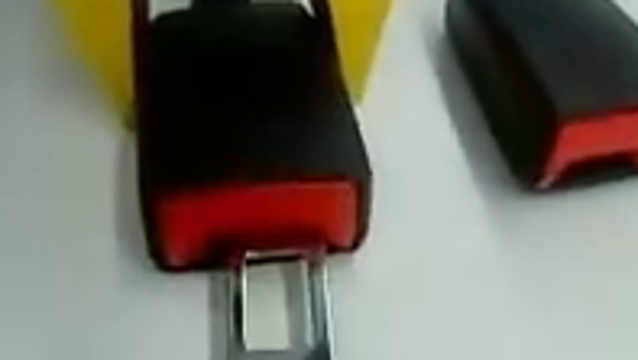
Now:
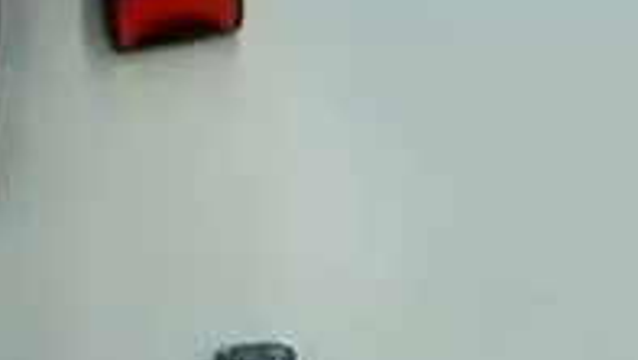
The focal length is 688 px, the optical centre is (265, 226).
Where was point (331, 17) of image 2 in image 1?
out of view
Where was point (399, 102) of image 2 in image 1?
out of view
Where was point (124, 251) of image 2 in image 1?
out of view
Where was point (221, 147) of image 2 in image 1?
out of view
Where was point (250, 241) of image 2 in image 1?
out of view
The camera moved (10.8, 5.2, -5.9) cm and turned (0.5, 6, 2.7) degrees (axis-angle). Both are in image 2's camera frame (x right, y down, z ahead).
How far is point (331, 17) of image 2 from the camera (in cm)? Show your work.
Same point in image 1: out of view, so can't triangulate
Depth by eye ≈ 27.4 cm
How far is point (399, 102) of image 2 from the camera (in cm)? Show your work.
Same point in image 1: out of view, so can't triangulate
Depth by eye ≈ 24.6 cm
